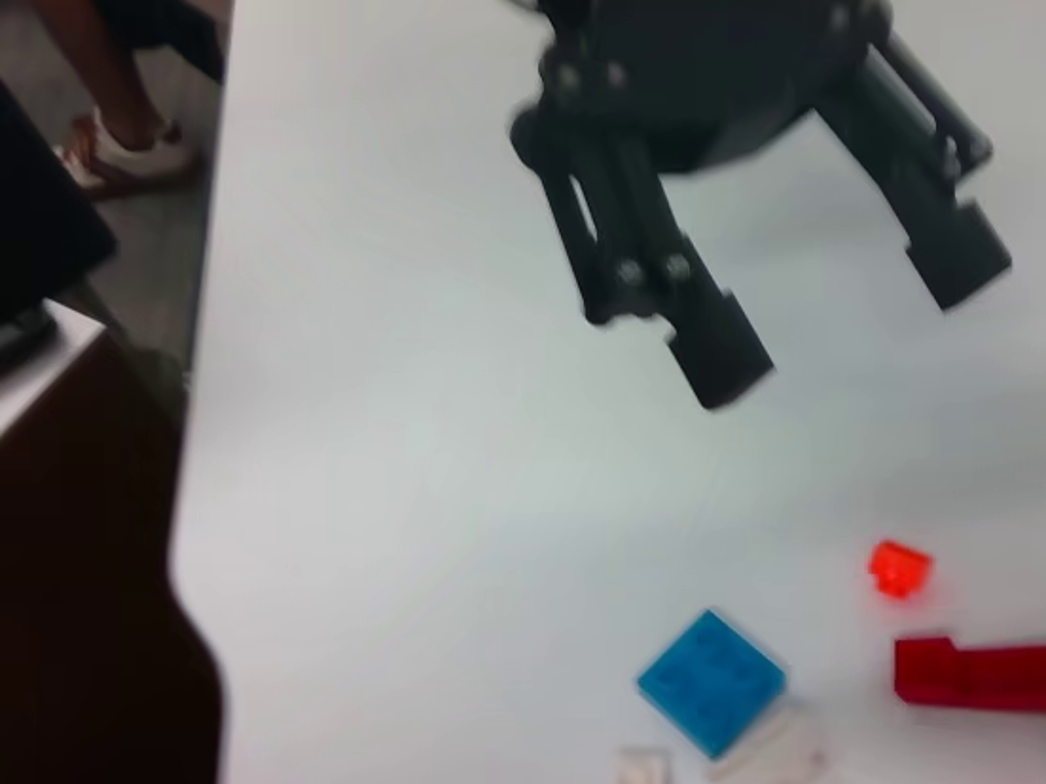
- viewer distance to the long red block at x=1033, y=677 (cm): 32
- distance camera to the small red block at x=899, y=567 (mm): 342
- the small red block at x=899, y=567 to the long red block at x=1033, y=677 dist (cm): 5
